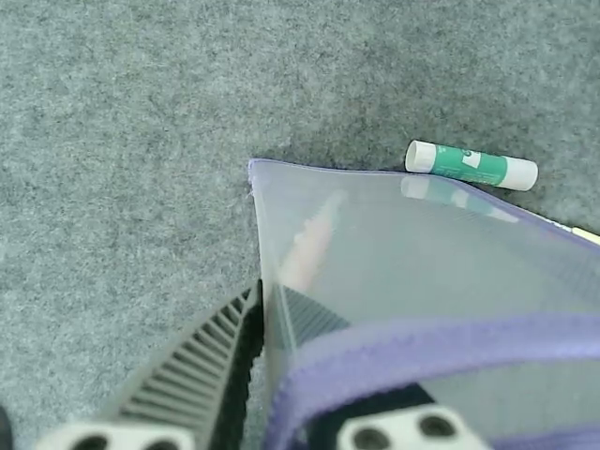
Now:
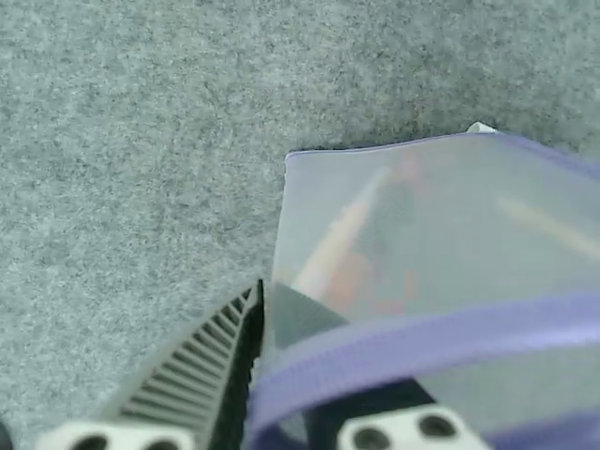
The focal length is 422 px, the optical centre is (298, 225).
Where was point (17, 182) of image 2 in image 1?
out of view
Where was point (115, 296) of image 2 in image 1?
[76, 317]
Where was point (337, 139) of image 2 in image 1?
[287, 142]
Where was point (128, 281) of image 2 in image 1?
[88, 300]
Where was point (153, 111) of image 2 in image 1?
[99, 128]
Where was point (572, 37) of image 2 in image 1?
[514, 20]
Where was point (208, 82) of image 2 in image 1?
[152, 95]
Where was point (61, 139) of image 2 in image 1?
[9, 164]
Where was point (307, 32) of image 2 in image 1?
[248, 38]
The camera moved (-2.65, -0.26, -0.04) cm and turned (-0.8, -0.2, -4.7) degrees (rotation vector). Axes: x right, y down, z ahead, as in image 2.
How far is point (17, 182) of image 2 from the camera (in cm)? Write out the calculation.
Match in image 1: out of view, so can't triangulate
Depth by eye ≈ 25.5 cm
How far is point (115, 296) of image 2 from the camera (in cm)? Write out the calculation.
Match in image 1: (76, 317)
Lens distortion: small
With the camera's turn undone = (76, 317) rotated by (0.8, 0.2, 4.7) degrees = (72, 292)
Shift in x = 72 - 115 = -43 px
Pixels from centre = 72 - 298 = -226 px
Depth = (focal length × move right - pixels from centre × move ahead) / shift = (422 × (-2.65) - (-226) × (-0.04)) / (-43) = (-1118.3 - 9.04) / (-43) = -1127.34 / (-43) = 26.2 cm
